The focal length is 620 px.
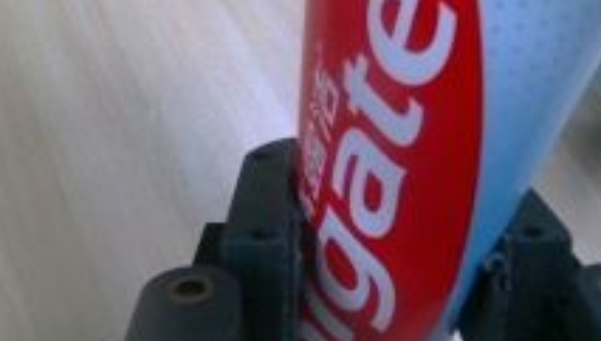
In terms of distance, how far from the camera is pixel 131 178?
215 mm

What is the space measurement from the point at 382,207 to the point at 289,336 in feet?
0.070

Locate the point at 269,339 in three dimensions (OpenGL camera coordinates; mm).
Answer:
(-4, -21, -78)

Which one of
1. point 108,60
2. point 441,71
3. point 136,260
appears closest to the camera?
point 441,71

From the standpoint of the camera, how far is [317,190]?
79 millimetres

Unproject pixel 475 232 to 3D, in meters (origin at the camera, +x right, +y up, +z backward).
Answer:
(0.021, -0.007, -0.072)

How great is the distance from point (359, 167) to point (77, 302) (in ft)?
0.497

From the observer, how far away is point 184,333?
2.48 inches

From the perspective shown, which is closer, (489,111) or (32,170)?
(489,111)

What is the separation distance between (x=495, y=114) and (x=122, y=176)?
0.570 feet

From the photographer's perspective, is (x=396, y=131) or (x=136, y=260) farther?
(x=136, y=260)

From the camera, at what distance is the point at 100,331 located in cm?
19.1

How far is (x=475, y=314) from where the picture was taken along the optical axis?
8.4 centimetres

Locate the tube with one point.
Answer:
[424,131]

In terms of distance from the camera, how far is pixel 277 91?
0.230 meters

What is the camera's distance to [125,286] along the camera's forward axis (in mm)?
197

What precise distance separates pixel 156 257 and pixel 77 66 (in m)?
0.088

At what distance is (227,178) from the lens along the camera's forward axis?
0.700 ft
